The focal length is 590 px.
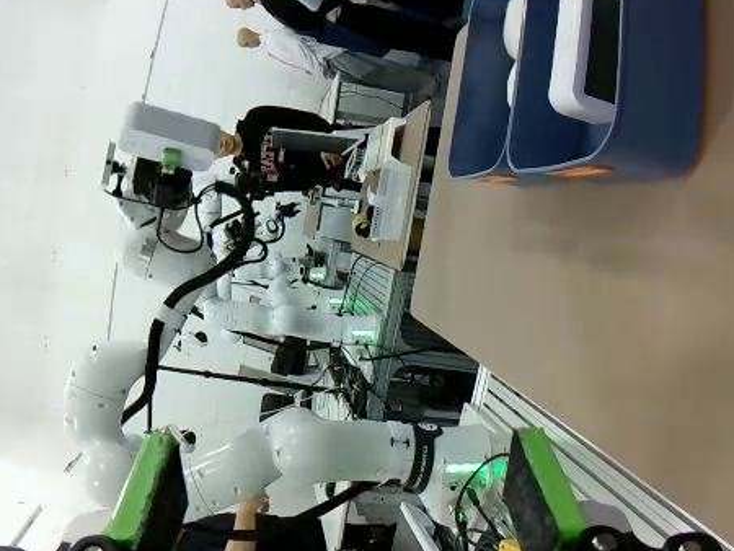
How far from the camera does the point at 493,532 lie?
90.3cm

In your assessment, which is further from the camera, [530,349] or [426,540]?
[426,540]

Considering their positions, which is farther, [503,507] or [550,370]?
[503,507]

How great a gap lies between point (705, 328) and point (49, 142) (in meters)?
4.343

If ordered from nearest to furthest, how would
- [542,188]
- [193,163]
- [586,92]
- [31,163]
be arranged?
1. [586,92]
2. [542,188]
3. [193,163]
4. [31,163]

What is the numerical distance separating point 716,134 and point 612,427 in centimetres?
26.2

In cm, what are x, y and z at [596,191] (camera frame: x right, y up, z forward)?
(24.0, 8.7, 57.9)

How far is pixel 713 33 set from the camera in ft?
1.314

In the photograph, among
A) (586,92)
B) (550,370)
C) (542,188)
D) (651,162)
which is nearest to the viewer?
(651,162)

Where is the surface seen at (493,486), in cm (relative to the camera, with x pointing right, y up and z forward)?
(22.4, -36.6, 96.8)

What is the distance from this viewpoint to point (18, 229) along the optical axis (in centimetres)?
375.4

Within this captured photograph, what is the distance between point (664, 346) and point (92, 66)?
4342 mm

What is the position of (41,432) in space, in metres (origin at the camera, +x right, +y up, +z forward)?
(-2.389, -1.169, 3.776)

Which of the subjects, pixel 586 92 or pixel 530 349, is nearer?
pixel 586 92

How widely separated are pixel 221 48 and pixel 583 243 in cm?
404.7

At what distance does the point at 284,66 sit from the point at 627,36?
4134 millimetres

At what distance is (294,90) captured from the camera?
4229mm

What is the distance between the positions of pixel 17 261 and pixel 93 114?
1218 millimetres

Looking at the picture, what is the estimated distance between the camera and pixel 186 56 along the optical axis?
3983 mm

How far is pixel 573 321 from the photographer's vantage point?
582 mm

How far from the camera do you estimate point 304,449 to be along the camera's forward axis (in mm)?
922

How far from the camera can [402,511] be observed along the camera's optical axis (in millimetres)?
1246

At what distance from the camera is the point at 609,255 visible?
1.764 feet
